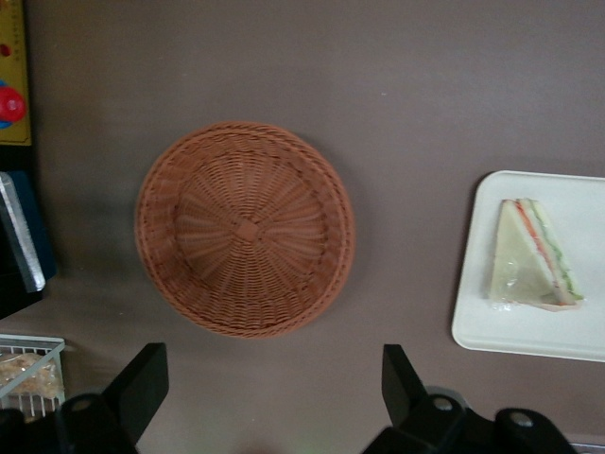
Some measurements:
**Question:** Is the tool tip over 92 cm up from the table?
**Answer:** No.

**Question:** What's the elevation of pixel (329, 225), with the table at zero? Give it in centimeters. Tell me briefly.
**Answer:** It's 2.4 cm up.

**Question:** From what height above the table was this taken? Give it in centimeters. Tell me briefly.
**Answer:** It's 51.5 cm up.

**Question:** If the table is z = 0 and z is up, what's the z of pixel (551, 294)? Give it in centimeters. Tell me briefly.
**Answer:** It's 2.0 cm up.

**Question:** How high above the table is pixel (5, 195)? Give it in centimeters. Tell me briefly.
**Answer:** Its height is 11.4 cm.

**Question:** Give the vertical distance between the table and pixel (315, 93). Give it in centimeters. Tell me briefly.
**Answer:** It's 0.0 cm up.

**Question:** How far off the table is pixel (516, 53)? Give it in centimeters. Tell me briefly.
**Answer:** Its height is 0.0 cm.

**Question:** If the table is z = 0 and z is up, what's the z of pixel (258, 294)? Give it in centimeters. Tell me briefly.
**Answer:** It's 1.9 cm up.

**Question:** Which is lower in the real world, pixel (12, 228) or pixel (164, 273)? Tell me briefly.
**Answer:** It's pixel (164, 273).

